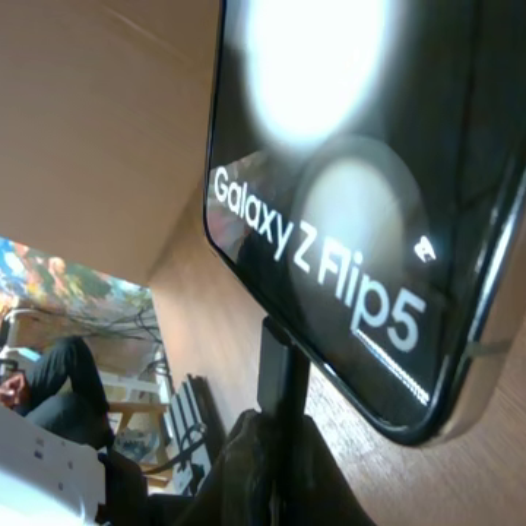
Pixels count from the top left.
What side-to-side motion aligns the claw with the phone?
0.5 inches to the right
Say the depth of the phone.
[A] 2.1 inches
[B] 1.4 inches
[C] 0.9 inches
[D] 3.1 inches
[A] 2.1 inches
